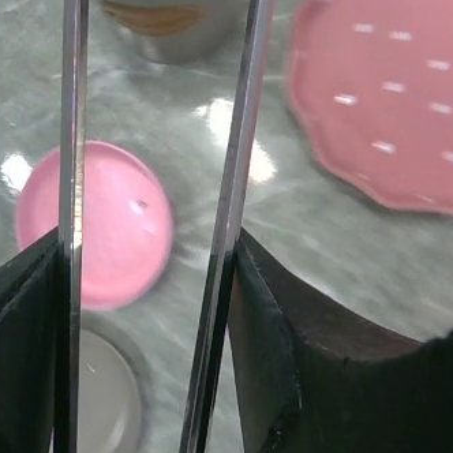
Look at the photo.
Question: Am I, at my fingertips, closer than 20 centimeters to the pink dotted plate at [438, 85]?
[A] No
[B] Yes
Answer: A

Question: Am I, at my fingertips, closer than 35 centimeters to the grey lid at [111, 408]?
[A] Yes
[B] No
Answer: A

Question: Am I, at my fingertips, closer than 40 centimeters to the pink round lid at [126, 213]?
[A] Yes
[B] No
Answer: A

